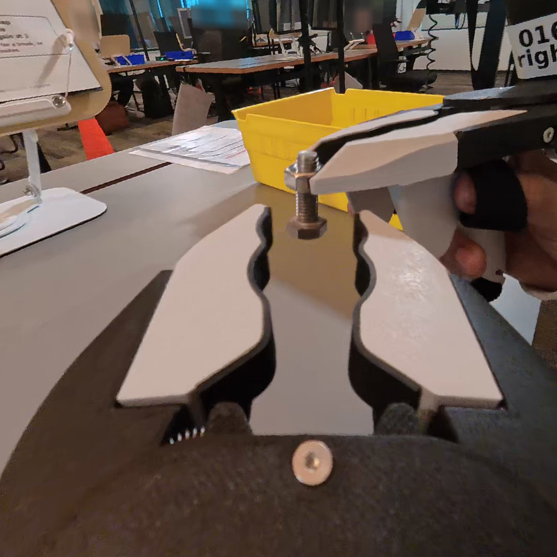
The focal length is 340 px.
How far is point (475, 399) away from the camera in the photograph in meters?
0.062

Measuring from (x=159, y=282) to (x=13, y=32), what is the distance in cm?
43.1

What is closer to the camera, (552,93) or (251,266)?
(251,266)

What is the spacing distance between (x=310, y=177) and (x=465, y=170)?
0.217 ft

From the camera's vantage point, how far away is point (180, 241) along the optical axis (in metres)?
0.382

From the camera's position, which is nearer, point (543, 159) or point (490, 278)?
point (543, 159)

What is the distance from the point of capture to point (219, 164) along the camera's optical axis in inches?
22.63

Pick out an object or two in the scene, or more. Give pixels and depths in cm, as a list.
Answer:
- steel bolt (305, 200): 13.8 cm
- yellow bin (295, 128): 35.9 cm
- grey table (48, 288): 34.2 cm
- paper sheet (200, 146): 67.7 cm

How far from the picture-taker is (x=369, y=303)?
0.270ft

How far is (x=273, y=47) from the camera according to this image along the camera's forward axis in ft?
11.120

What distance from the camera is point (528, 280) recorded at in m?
0.177

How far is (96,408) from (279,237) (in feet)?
1.000

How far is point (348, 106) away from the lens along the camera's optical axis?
0.512m

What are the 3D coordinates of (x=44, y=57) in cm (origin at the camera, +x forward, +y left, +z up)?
(36.3, 25.0, 24.2)

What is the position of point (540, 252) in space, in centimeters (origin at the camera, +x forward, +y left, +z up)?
(16.5, -14.1, 1.5)

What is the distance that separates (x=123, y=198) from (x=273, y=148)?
0.769ft

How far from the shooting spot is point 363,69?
3.628 m

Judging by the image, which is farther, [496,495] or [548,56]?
[548,56]
